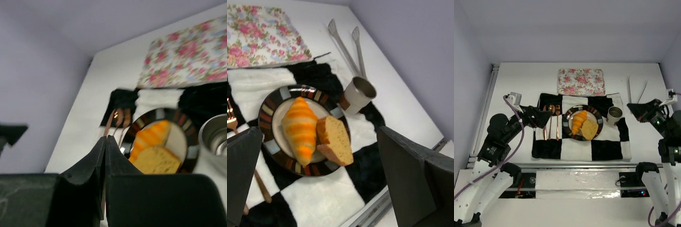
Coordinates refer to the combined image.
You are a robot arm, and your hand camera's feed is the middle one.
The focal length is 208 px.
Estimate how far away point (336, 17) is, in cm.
83.0
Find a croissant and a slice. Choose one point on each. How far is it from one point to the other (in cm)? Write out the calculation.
Croissant: pixel (299, 128), depth ≈ 41.1 cm
Slice: pixel (336, 140), depth ≈ 42.9 cm
Offset in the image plane ≈ 7.8 cm
Depth offset = 42.9 − 41.1 = 1.8 cm
Total distance = √(offset in the image plane² + depth offset²) = √(7.8² + 1.8²) = 8.0 cm
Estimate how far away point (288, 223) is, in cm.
35.1
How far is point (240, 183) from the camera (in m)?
0.111
